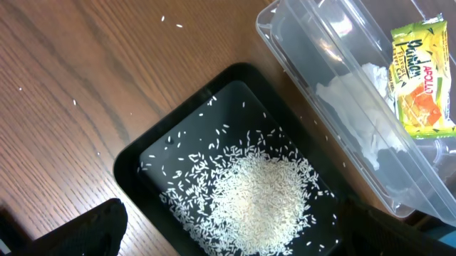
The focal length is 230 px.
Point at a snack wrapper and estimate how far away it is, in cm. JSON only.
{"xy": [418, 77], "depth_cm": 25.7}
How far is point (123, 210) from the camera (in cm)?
9.6
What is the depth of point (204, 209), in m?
0.275
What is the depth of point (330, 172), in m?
0.295
